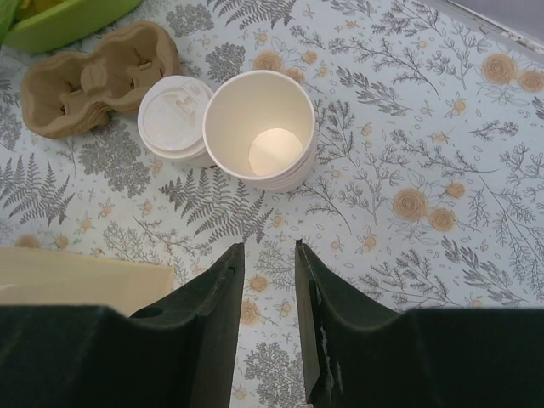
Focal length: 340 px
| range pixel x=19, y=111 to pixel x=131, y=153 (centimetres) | 20.2 |
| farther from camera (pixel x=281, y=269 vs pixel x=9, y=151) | pixel x=9, y=151 |
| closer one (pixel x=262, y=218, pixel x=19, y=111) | pixel x=262, y=218 |
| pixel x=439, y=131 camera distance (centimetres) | 41.1 |
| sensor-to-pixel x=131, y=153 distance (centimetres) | 46.7 |
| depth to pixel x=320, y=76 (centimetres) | 44.1 |
